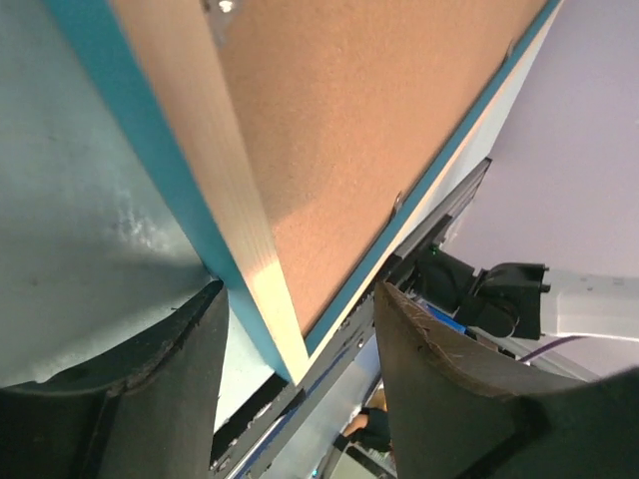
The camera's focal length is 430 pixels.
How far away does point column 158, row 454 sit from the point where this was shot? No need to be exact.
8 cm.
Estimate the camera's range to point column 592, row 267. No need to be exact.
72 cm.
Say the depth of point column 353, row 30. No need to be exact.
14 cm.
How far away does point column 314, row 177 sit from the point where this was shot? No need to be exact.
17 cm.
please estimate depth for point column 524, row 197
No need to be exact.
73 cm.
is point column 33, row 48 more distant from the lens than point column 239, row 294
No.
